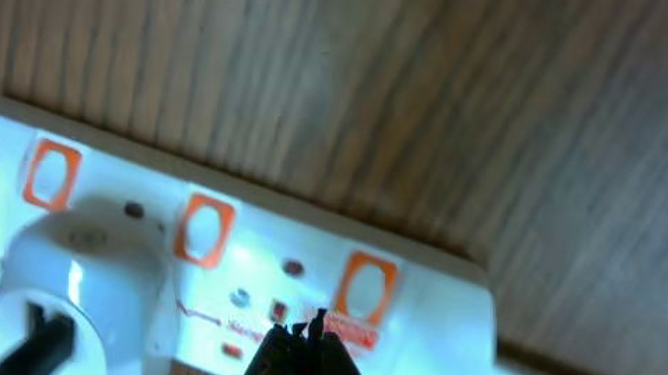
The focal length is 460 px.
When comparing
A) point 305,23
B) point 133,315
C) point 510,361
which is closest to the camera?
point 133,315

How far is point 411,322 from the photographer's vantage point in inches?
5.65

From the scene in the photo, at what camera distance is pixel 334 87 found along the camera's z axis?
0.485 ft

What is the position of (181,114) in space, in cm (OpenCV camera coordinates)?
(-5.4, -2.6, 15.7)

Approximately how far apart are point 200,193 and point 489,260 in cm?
10.1

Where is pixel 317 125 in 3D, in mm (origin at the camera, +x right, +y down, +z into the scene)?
(-6, -21, 153)

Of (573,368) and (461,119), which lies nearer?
(461,119)

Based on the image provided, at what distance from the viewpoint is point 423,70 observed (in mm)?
143

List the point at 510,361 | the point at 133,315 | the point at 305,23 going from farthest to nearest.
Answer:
1. the point at 510,361
2. the point at 305,23
3. the point at 133,315

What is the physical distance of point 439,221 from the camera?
0.16 meters

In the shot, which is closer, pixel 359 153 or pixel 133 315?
pixel 133 315

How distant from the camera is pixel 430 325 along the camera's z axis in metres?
0.14

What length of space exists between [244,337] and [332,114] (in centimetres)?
8.2

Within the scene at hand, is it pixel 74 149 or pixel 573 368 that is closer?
pixel 74 149

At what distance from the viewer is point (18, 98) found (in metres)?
0.16

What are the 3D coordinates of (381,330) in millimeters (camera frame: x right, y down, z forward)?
(15, 45, 145)

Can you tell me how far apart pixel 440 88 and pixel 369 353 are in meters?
0.09

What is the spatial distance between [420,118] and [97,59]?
113 millimetres

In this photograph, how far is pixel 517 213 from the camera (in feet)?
0.51

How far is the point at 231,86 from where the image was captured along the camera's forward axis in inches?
5.97

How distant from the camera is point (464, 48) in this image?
5.50 inches

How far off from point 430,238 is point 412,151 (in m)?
0.03

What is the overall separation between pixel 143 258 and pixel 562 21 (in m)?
0.14
